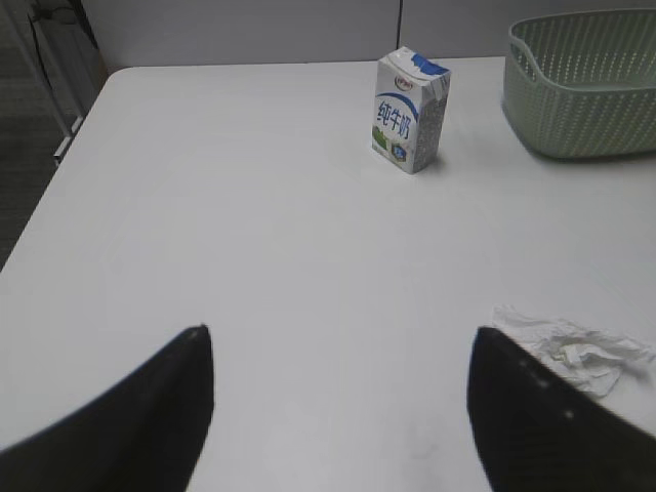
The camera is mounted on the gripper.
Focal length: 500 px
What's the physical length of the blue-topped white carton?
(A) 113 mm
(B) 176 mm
A
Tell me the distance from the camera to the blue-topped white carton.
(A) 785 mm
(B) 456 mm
B
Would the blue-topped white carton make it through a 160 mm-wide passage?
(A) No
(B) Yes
B
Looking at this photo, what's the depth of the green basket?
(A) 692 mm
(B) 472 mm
B
